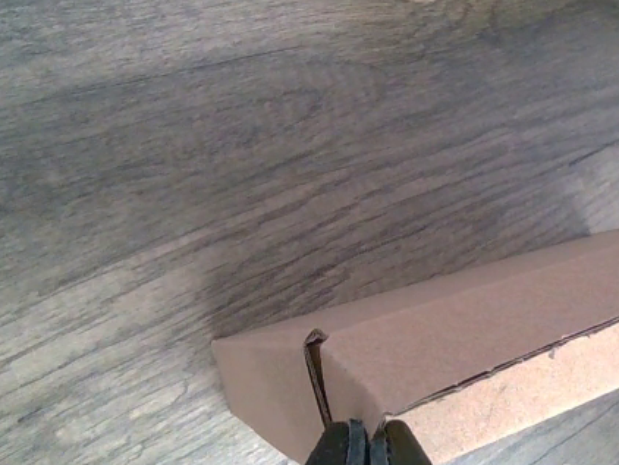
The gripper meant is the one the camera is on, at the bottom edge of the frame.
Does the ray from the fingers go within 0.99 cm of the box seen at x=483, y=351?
No.
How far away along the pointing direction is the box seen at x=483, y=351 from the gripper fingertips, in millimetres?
26 mm.
